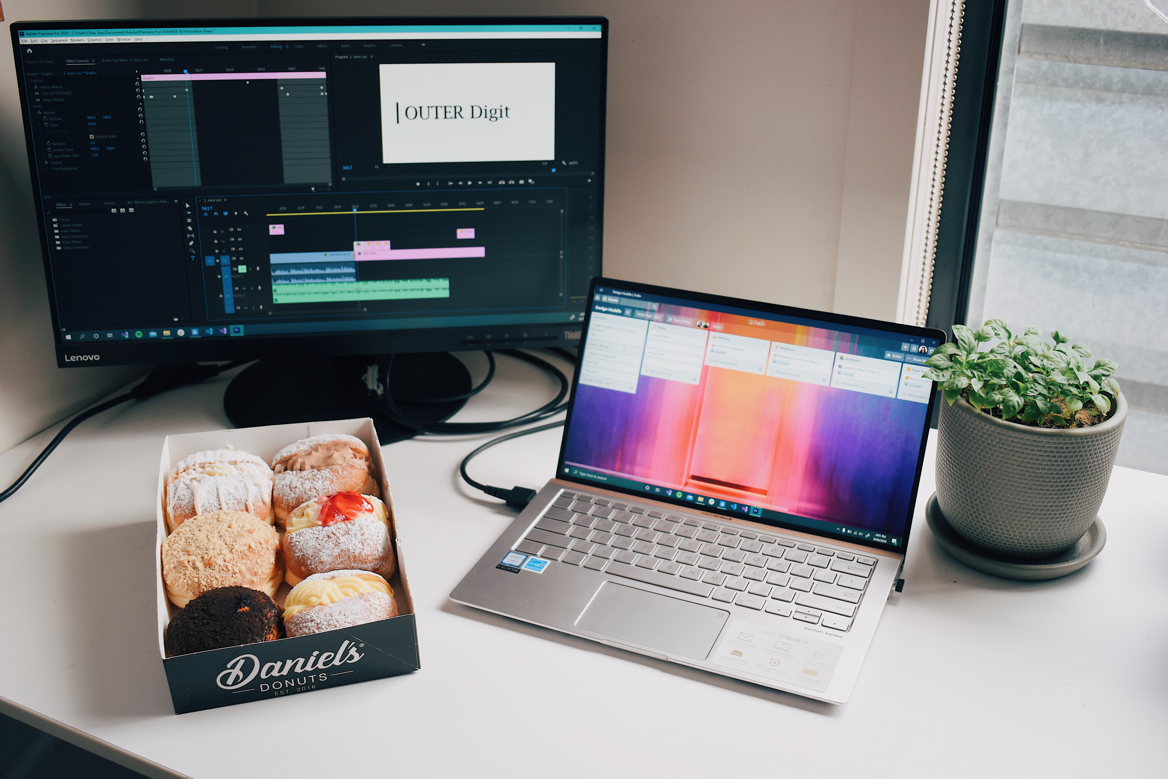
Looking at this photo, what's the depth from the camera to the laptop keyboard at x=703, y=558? It's about 100 cm away.
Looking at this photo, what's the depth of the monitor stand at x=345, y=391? It's about 126 cm away.
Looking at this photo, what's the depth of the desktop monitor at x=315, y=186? It's about 116 cm away.
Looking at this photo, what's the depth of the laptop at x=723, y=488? It's about 105 cm away.
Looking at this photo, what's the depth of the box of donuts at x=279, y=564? It's about 98 cm away.
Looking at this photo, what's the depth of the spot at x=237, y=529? It's about 97 cm away.
